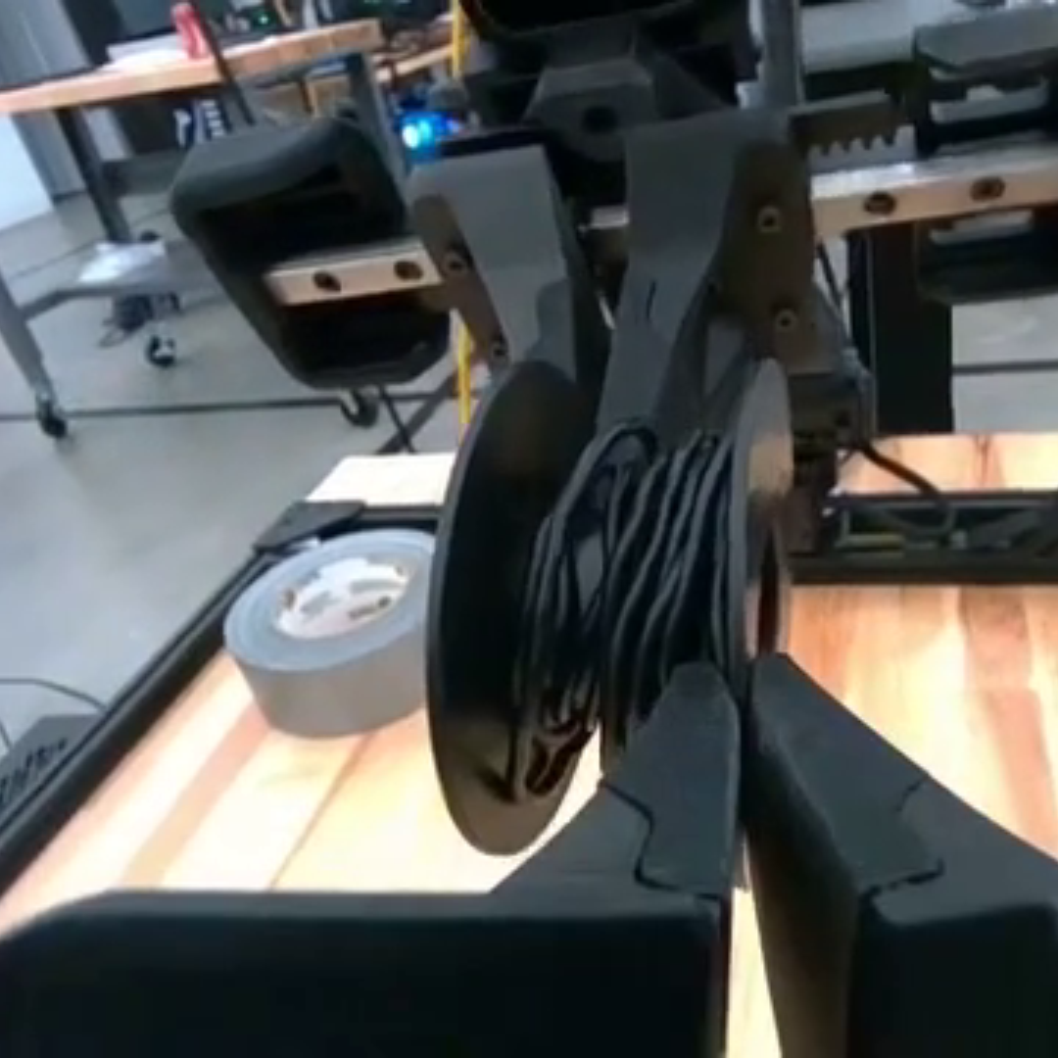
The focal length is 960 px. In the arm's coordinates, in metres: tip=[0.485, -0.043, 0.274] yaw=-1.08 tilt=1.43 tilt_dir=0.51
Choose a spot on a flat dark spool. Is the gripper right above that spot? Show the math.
Flat dark spool: pixel (559, 633)
Where the gripper would land: (741, 703)
Offset right in the image ≈ -0.021 m
Offset up in the image ≈ 0.010 m
Image right, in the arm's axes = (cos(yaw), sin(yaw)) = (cos(-1.08), sin(-1.08)) = (0.471, -0.882)
Image up, in the arm's axes = (-sin(yaw), cos(yaw)) = (0.882, 0.471)
Move = offset right * image right + offset up * image up = -0.021 * (0.471, -0.882) + 0.010 * (0.882, 0.471) = (-0.001, 0.023) m
New position = tip + move = (0.485, -0.043) + (-0.001, 0.023) = (0.484, -0.020) m
Length of the move = sqrt((-0.001)^2 + 0.023^2) = 0.023 m
Lined up (within 0.02 m)? 0.023 >= 0.02, so no
